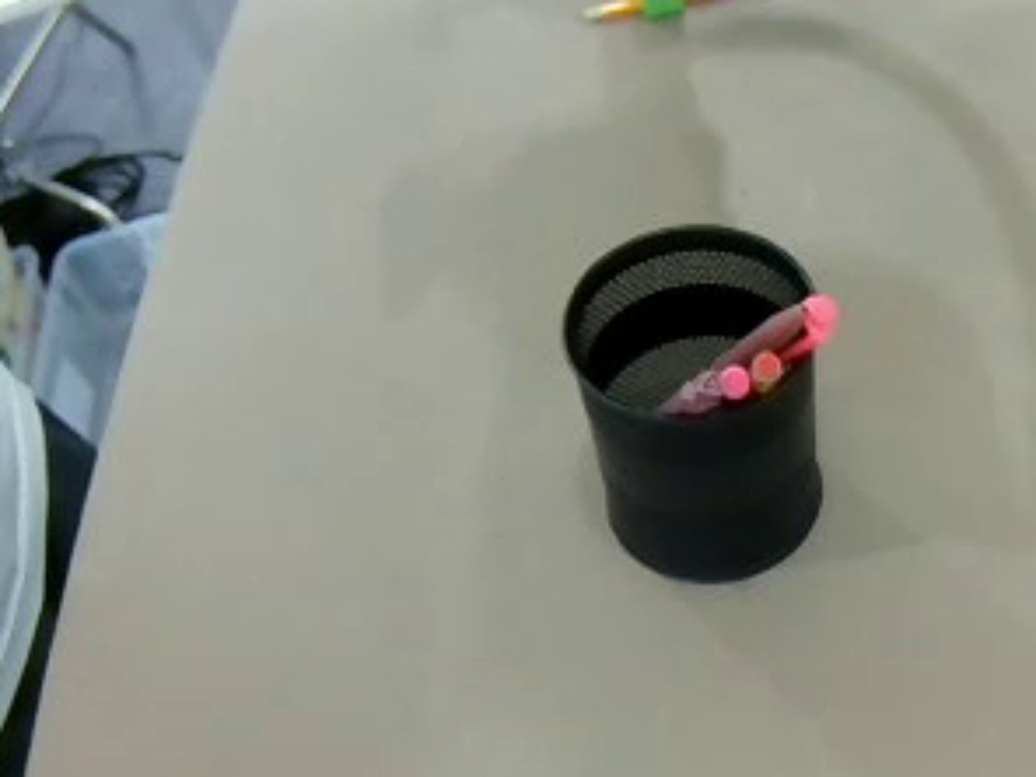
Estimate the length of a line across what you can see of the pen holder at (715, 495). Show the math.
Actual span ~ 12.3 cm
Edges: (683, 228), (702, 578)
Span in the image = sqrt((702 - 683)**2 + (578 - 228)**2) = 351 px
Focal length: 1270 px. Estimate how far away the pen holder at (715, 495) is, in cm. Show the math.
Distance from the camera = focal length * actual span / span in the image = 1270 * 12.3 / 351 = 44.5 cm
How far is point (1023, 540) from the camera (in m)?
0.45
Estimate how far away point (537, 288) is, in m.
0.55
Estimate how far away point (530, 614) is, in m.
0.47
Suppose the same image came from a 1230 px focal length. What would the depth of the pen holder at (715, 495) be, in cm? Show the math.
Distance from the camera = focal length * actual span / span in the image = 1230 * 12.3 / 351 = 43.1 cm
